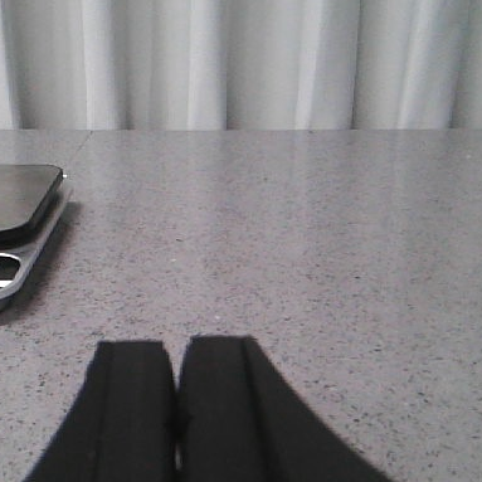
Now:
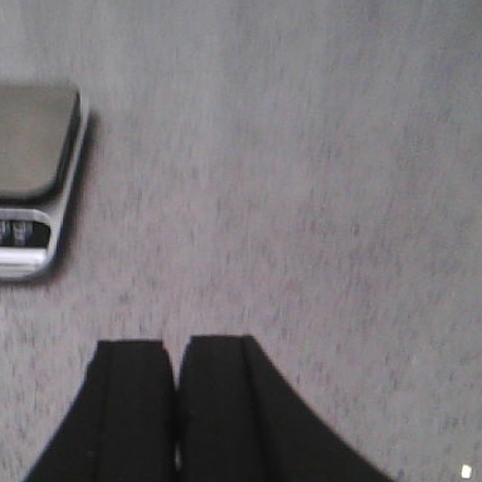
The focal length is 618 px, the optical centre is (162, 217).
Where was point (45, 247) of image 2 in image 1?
[12, 278]
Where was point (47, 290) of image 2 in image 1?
[8, 327]
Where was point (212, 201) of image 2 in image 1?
[198, 259]
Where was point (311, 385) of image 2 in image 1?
[322, 404]
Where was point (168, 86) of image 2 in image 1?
[153, 186]
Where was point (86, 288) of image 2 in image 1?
[53, 325]
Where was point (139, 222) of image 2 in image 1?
[118, 274]
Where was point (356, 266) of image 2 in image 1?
[361, 304]
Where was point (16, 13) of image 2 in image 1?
[9, 146]
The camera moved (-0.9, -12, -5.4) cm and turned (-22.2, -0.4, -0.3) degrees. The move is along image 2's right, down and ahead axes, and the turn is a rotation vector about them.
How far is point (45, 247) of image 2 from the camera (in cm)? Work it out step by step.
In image 1: (12, 278)
Lens distortion: small
Corrected for the turn = (12, 278) rotated by (22.2, 0.4, 0.3) degrees = (11, 32)
Parallax in y = 32 - 247 = -215 px
Pixels from centre = 32 - 217 = -185 px
Depth = (focal length · move down - pixels from centre · move ahead) / parallax = (618 · (-12) - (-185) · (-5.4)) / (-215) = (-7416 - 999) / (-215) = -8415 / (-215) = 39.1 cm
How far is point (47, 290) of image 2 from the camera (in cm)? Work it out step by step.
In image 1: (8, 327)
Lens distortion: small
Corrected for the turn = (8, 327) rotated by (22.2, 0.4, 0.3) degrees = (12, 84)
Parallax in y = 84 - 290 = -206 px
Pixels from centre = 84 - 217 = -133 px
Depth = (focal length · move down - pixels from centre · move ahead) / parallax = (618 · (-12) - (-133) · (-5.4)) / (-206) = (-7416 - 718.2) / (-206) = -8134.2 / (-206) = 39.5 cm
